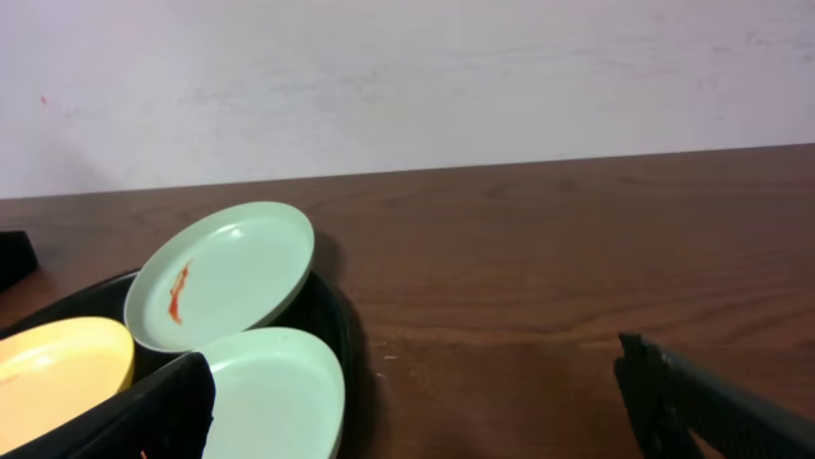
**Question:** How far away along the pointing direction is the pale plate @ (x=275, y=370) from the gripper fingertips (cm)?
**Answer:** About 16.1 cm along the axis.

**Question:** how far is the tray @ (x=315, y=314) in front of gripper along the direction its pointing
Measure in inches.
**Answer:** I'd say 8.5 in.

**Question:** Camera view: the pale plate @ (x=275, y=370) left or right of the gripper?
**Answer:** Pretty sure it's left.

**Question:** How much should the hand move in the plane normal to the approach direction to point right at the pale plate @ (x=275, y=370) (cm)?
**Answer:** The gripper should go 9.6 cm left and 15.1 cm down.

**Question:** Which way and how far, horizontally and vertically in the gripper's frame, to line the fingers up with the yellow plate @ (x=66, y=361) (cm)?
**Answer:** Shift 29.0 cm left and 17.9 cm down.

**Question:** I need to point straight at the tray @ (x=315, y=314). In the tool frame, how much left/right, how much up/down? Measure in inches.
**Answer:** To line the gripper up with the tray @ (x=315, y=314) in its own frame, it should move 3.0 in left and 5.6 in down.

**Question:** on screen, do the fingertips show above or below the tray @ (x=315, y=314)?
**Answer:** In the photo, the fingertips are below the tray @ (x=315, y=314).

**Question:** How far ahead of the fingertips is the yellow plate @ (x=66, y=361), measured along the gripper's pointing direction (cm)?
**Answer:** About 19.8 cm, forward only.

